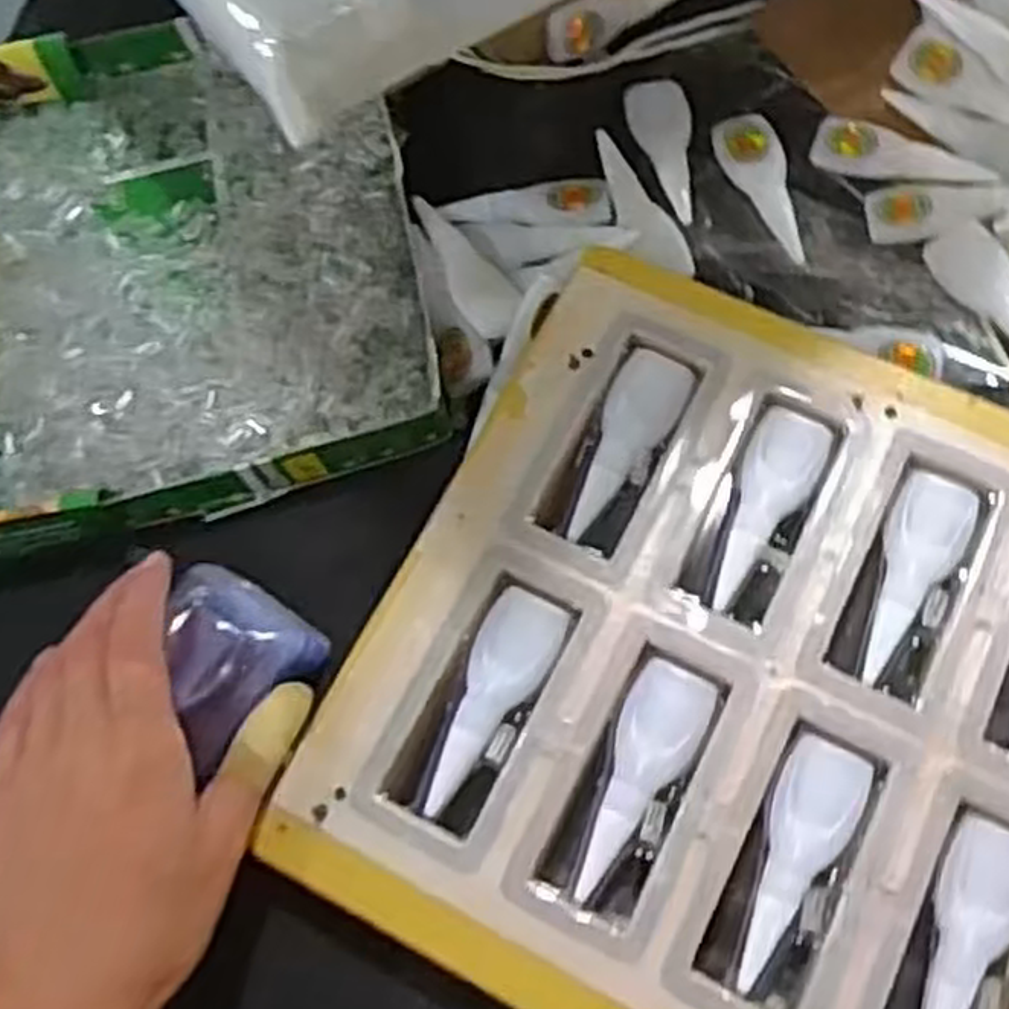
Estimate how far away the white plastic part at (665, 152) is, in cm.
54.6
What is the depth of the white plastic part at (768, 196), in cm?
53.4
